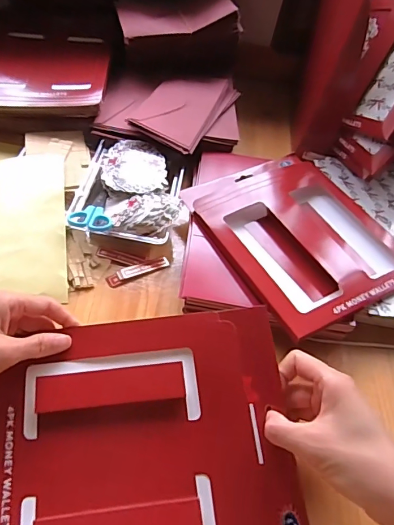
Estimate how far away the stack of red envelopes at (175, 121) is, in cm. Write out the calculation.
Edges: (227, 78), (170, 147)
Actual size ~ 13.6 cm
Apparent size = sqrt((227 - 170)**2 + (147 - 78)**2) = 89 px
Focal length ~ 420 px
Depth = focal length * actual size / apparent size = 420 * 13.6 / 89 = 64.2 cm
